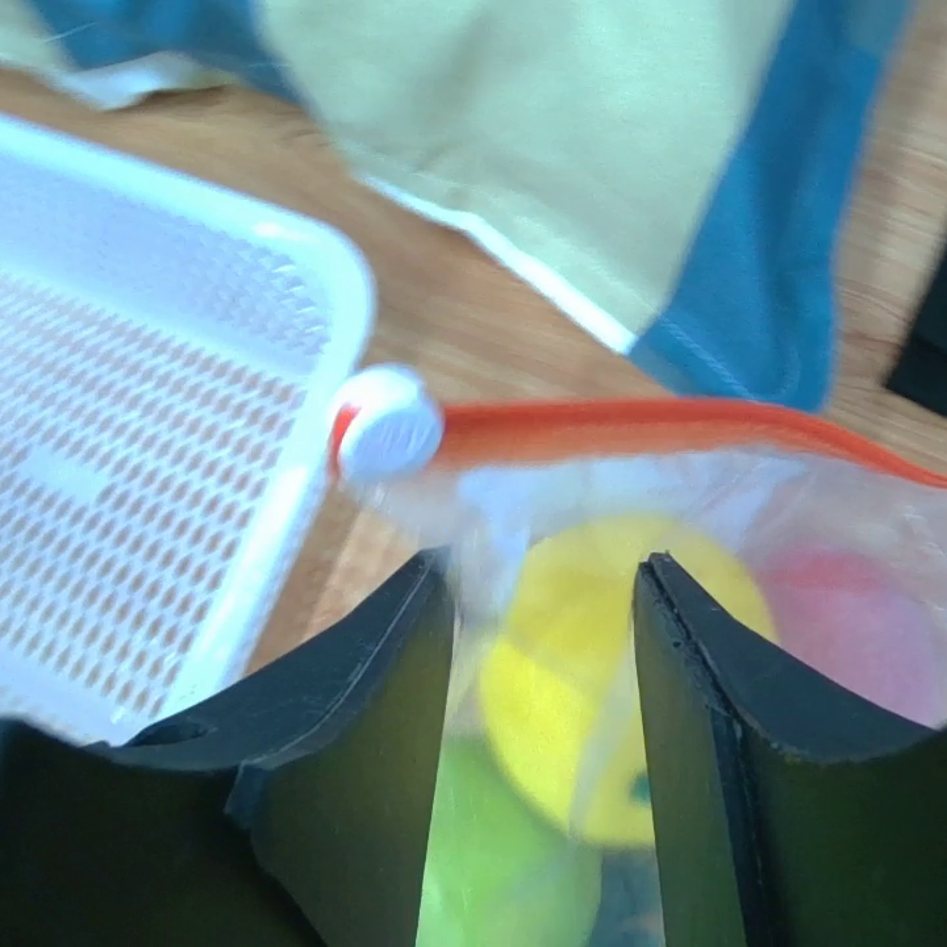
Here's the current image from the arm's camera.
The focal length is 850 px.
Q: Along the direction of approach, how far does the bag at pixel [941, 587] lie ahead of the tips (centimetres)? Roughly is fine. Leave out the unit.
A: 9
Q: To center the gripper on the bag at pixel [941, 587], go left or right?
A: right
